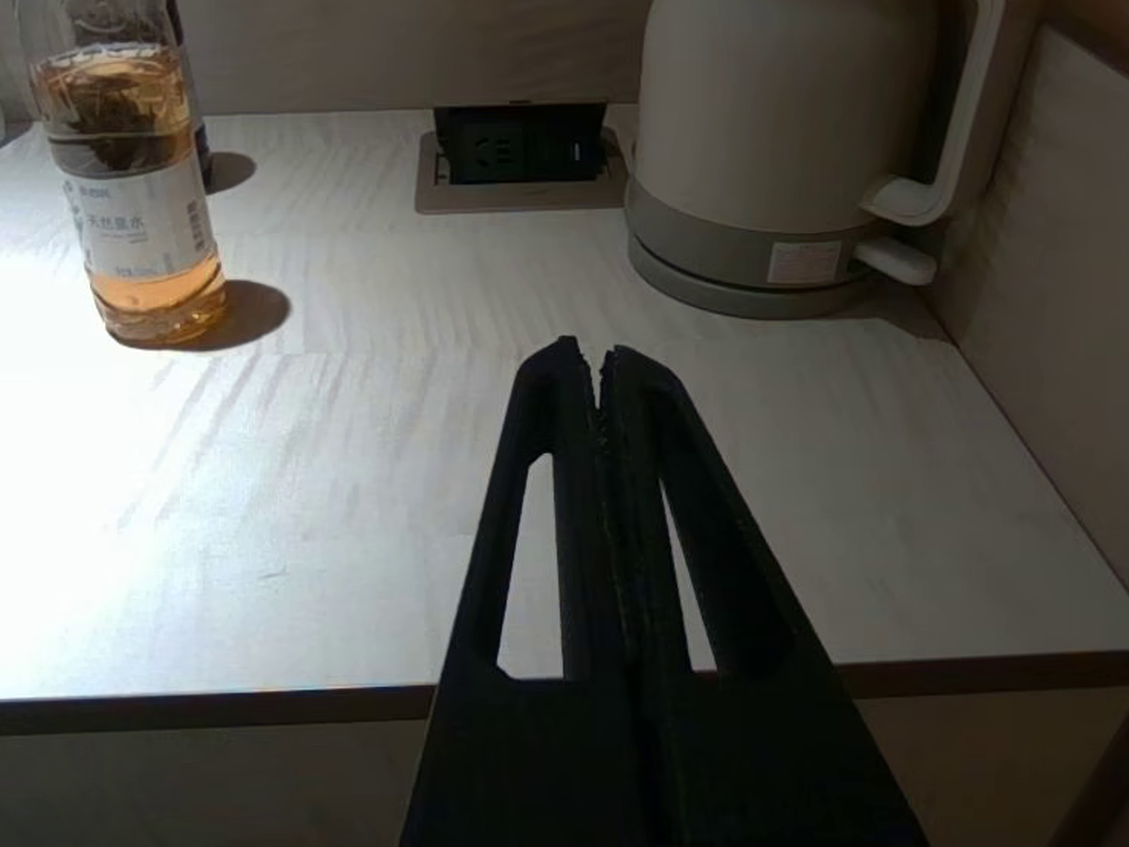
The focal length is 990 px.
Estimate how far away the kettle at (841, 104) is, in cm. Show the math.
Actual size ≈ 16.7 cm
Opposite edges: (643, 67), (1002, 134)
Apparent size = √((1002 − 643)² + (134 − 67)²) = 365 px
Distance = focal length × actual size / apparent size = 990 × 16.7 / 365 = 45.3 cm
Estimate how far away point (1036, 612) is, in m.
0.35
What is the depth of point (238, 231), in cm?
58.7
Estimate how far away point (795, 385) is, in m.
0.46
